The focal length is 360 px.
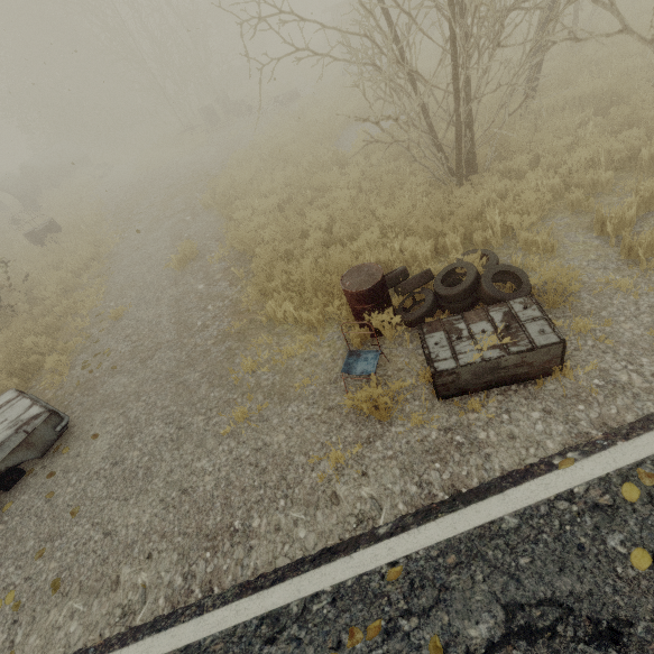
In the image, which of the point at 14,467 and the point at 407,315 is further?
the point at 14,467

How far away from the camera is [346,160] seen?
9901 millimetres

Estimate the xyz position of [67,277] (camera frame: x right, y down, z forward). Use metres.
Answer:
(-7.58, -1.44, 10.77)

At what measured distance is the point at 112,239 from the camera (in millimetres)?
13350

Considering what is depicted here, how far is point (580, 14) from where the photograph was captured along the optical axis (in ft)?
40.0

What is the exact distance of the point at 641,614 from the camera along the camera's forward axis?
2.20 metres

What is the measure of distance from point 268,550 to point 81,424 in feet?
14.3

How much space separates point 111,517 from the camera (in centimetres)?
442

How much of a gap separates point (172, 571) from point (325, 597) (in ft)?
5.78

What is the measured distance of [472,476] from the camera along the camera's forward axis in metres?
3.28

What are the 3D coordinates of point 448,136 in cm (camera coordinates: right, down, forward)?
(289, -453, 855)

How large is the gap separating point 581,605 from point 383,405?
2064 millimetres

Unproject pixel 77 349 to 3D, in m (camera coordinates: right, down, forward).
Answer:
(-5.60, 0.51, 8.24)

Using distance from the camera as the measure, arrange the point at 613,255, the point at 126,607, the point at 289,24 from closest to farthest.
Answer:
1. the point at 126,607
2. the point at 613,255
3. the point at 289,24

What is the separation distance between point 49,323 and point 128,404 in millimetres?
5263

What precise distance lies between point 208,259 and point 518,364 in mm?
7772

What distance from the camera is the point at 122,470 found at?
193 inches

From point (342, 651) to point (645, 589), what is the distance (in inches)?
83.3

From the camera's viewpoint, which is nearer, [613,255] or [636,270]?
[636,270]

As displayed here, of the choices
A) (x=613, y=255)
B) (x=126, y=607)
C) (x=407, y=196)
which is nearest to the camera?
(x=126, y=607)

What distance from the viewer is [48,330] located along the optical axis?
932 centimetres

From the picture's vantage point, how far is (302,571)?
3133 millimetres

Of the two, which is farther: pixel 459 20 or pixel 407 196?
pixel 407 196
